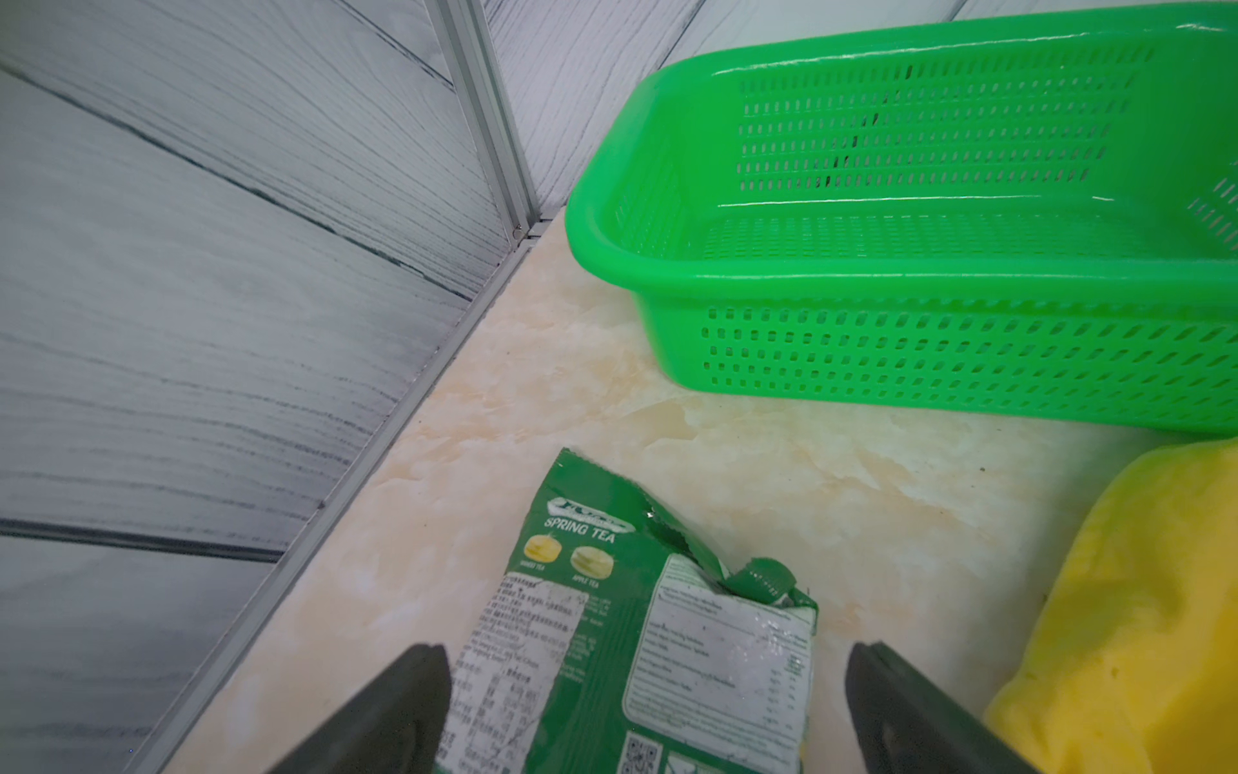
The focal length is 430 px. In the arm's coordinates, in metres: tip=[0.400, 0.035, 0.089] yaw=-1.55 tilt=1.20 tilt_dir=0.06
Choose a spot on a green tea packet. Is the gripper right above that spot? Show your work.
Green tea packet: pixel (603, 604)
Where the gripper would land: (643, 693)
Gap right in the picture: about -0.013 m
Gap up in the picture: about 0.025 m
Picture right, in the arm's axes = (cos(yaw), sin(yaw)) = (cos(-1.55), sin(-1.55)) = (0.021, -1.000)
Picture up, in the arm's axes = (-sin(yaw), cos(yaw)) = (1.000, 0.021)
Move = gap right * picture right + gap up * picture up = -0.013 * (0.021, -1.000) + 0.025 * (1.000, 0.021) = (0.025, 0.014) m
Goal = tip + move = (0.400, 0.035) + (0.025, 0.014) = (0.425, 0.049) m
Distance to move = sqrt(0.025^2 + 0.014^2) = 0.029 m
Lined up (within 0.02 m)? 0.029 >= 0.02, so no
